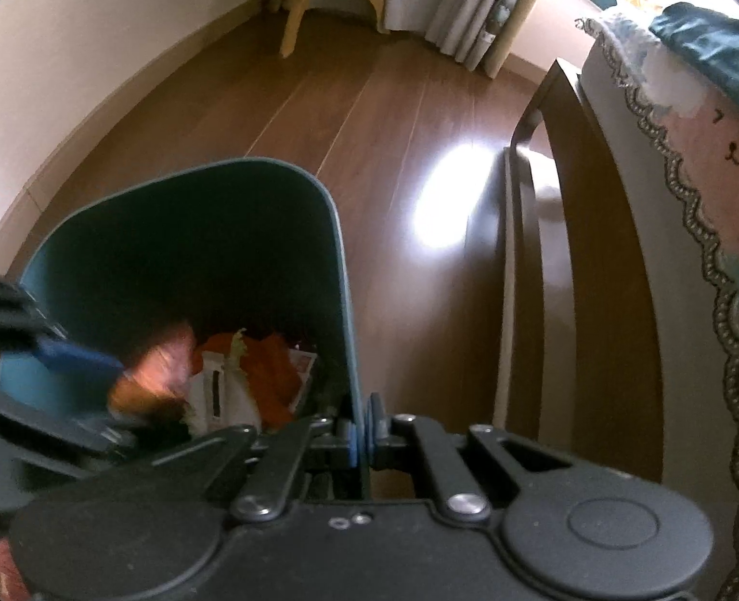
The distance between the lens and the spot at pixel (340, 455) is 8.9 cm.
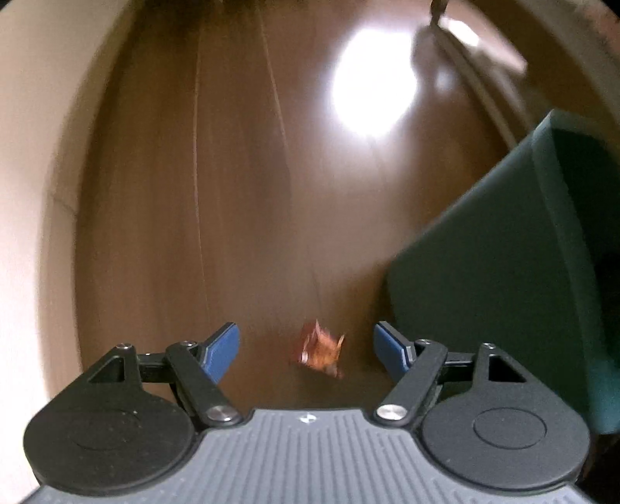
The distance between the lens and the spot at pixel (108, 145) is 35.2 cm.
